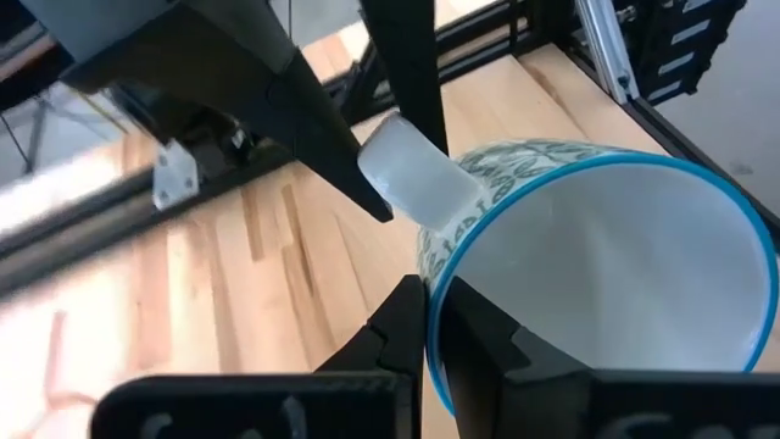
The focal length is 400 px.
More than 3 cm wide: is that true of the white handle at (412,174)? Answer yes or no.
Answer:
no
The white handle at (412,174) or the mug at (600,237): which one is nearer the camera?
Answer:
the white handle
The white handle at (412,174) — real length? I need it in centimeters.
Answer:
3.1 cm
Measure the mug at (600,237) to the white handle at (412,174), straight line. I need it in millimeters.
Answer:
75 mm
